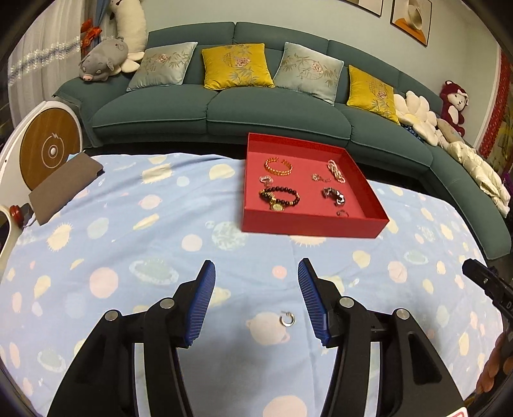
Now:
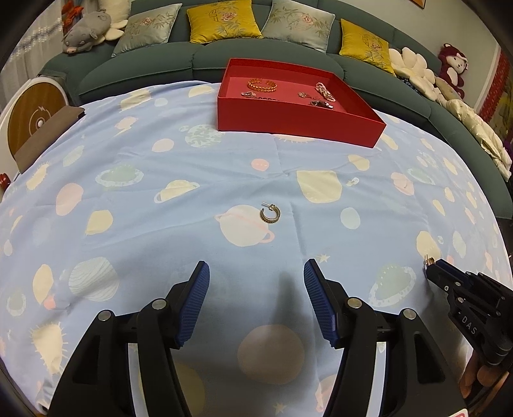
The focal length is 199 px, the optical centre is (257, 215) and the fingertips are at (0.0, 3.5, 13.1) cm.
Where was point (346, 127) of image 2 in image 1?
[354, 227]
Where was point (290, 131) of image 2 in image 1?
[305, 232]
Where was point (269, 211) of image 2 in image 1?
[286, 317]
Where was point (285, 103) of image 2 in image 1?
[302, 215]
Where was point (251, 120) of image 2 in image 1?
[272, 225]
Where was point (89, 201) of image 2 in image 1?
[127, 290]
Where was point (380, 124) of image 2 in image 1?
[384, 221]
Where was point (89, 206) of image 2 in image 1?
[127, 295]
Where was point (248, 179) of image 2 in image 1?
[270, 287]
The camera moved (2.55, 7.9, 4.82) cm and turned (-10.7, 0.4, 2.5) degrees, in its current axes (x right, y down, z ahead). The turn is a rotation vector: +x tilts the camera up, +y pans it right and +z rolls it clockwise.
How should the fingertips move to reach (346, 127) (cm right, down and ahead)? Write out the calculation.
Same point in image 1: (354, 227)
Lens distortion: too large to triangulate
Depth by eye ~ 23.1 cm
Right of the camera ~ 12.0 cm
Down from the camera ~ -12.0 cm
From the fingertips = (right, down, depth) - fingertips = (12.0, -12.0, 23.1) - (0.0, 3.5, 13.1) = (12.0, -15.5, 10.0) cm
Between the fingers? no
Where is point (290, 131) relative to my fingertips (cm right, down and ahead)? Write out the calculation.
Same point in image 1: (305, 232)
Lens distortion: too large to triangulate
Depth by eye ~ 24.0 cm
Right of the camera ~ 4.3 cm
Down from the camera ~ -11.0 cm
From the fingertips = (right, down, depth) - fingertips = (4.3, -11.0, 24.0) - (0.0, 3.5, 13.1) = (4.3, -14.5, 10.9) cm
Between the fingers? no
